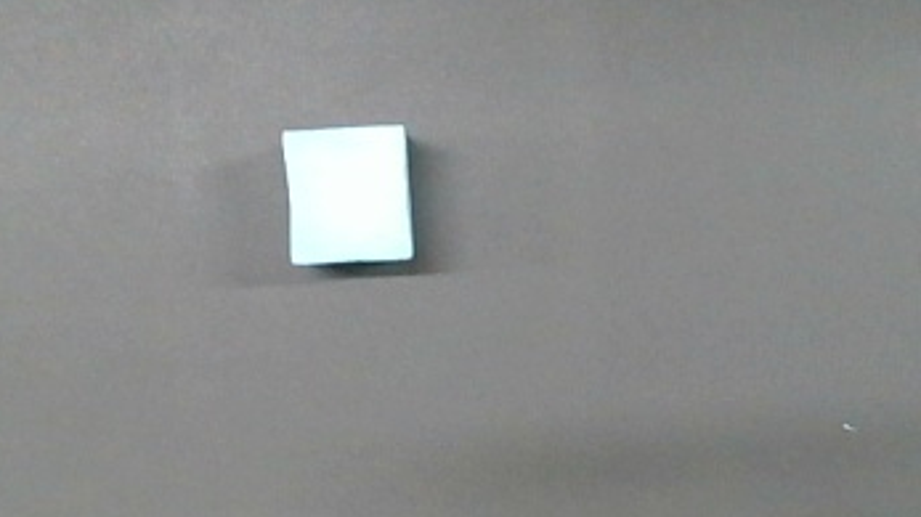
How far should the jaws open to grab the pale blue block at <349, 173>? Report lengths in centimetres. Around 5.5 centimetres.
